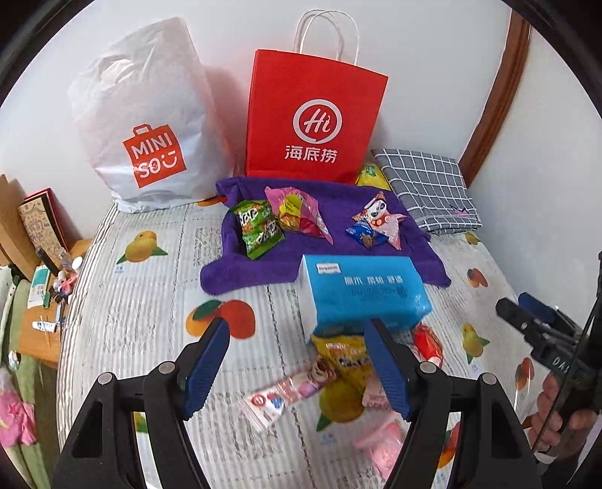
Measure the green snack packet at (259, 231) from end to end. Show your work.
True size ≈ 7.6 cm
Endpoints: (245, 200), (267, 250)
Size in the image = √((267 - 245)² + (250 - 200)²) = 55 px
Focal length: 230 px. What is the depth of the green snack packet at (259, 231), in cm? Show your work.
Distance from the camera = focal length × true size / size in the image = 230 × 7.6 / 55 = 31.8 cm
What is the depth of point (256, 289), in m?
0.290
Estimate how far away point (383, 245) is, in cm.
38.3
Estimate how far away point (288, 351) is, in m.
0.243
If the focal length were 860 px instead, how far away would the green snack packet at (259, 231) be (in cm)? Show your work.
Distance from the camera = focal length × true size / size in the image = 860 × 7.6 / 55 = 118.8 cm
